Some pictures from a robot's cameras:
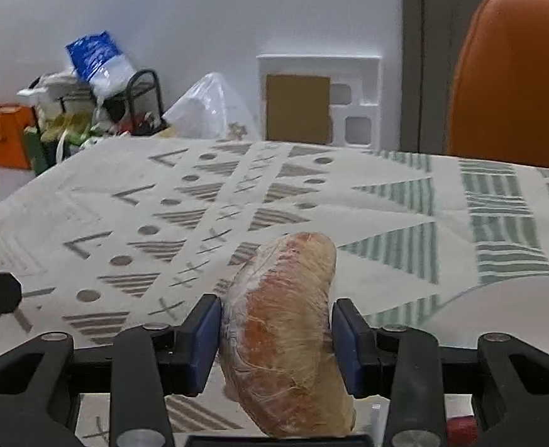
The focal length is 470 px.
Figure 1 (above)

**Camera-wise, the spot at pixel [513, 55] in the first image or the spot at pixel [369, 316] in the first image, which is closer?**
spot at pixel [369, 316] in the first image

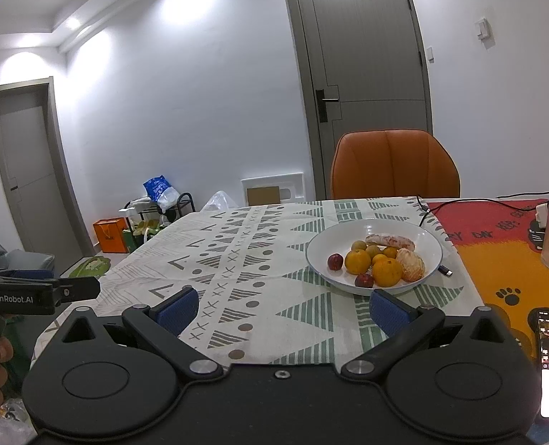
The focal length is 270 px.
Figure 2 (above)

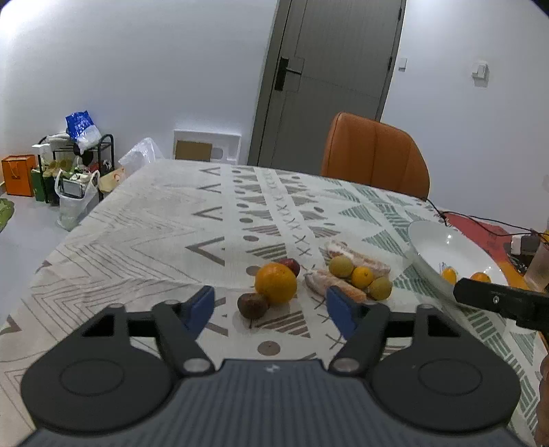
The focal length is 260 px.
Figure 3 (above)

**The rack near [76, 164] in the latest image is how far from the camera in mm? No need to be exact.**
1366

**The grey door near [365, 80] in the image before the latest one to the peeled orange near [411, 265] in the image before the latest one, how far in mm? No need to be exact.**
1660

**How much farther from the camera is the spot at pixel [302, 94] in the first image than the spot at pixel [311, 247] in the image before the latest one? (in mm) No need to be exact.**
1271

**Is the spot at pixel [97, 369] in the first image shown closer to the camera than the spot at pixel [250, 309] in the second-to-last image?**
Yes.

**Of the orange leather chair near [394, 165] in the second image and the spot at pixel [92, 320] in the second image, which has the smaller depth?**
spot at pixel [92, 320] in the second image

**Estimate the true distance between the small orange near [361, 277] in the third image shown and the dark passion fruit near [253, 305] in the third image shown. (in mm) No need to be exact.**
131

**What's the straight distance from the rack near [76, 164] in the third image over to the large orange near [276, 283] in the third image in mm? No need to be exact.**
1870

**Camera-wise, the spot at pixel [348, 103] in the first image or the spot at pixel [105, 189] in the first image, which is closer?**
spot at pixel [105, 189] in the first image

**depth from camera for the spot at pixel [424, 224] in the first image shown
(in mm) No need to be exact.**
362

